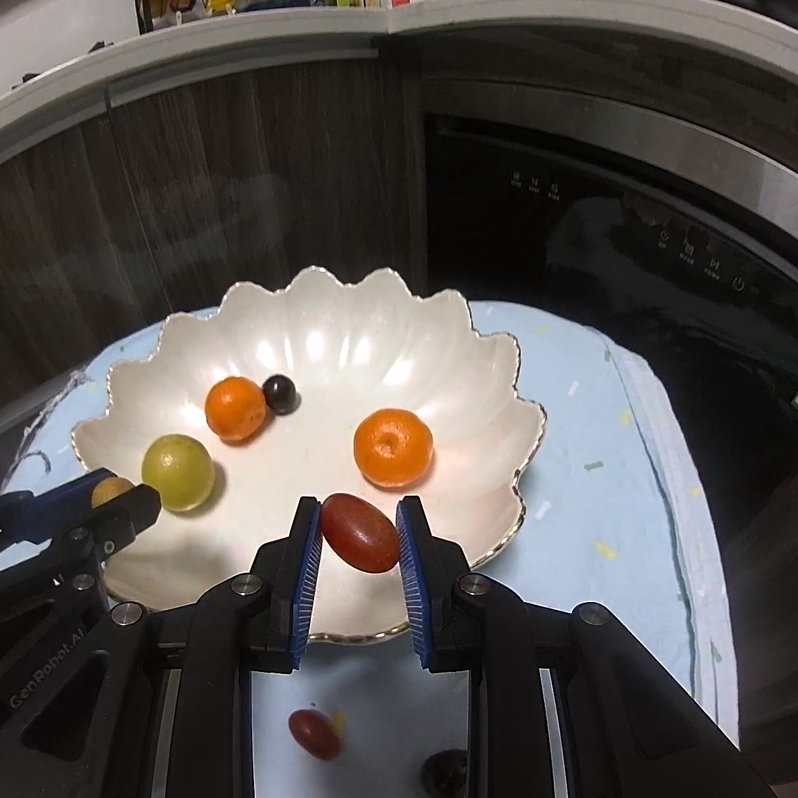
1. Split the photo with one vertical cut so the small speckled brown fruit at pixel (108, 492) and the dark grape at pixel (280, 394) land in different parts: is the small speckled brown fruit at pixel (108, 492) in the left or right part?
left
2. Where should a robot be, right or left of the green round fruit at pixel (175, 472), to pull it away from the side edge of the picture it's nearest?
right
3. Would the small speckled brown fruit at pixel (108, 492) have to move rightward in the picture to reach its centre?
yes
4. Suppose the camera faces due south. Is the green round fruit at pixel (175, 472) on the east or west side of the red oblong fruit at pixel (359, 534)?
east
